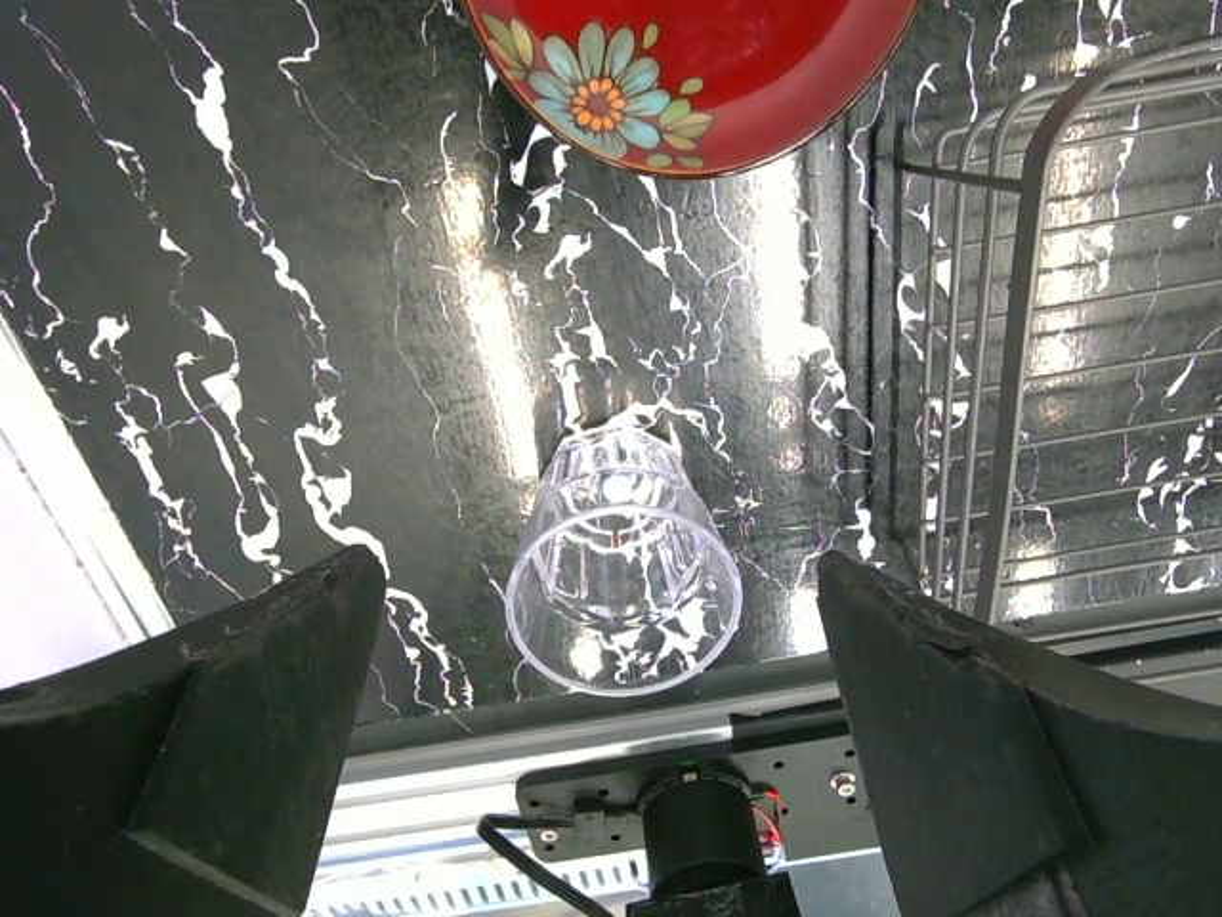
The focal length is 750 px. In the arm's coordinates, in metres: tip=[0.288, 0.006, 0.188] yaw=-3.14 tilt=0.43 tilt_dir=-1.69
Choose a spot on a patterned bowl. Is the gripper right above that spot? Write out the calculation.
Patterned bowl: pixel (711, 86)
Where the gripper would land: (587, 330)
Gap right in the picture ≈ 0.044 m
Gap up in the picture ≈ 0.091 m
Picture right, in the arm's axes = (cos(yaw), sin(yaw)) = (cos(-3.14), sin(-3.14)) = (-1.000, -0.002)
Picture up, in the arm's axes = (-sin(yaw), cos(yaw)) = (0.002, -1.000)
Move = gap right × picture right + gap up × picture up = 0.044 × (-1.000, -0.002) + 0.091 × (0.002, -1.000) = (-0.044, -0.091) m
Goal = tip + move = (0.288, 0.006) + (-0.044, -0.091) = (0.244, -0.085) m
Length of the move = √((-0.044)² + (-0.091)²) = 0.101 m
Lined up (within 0.02 m)? 0.101 ≥ 0.02, so no
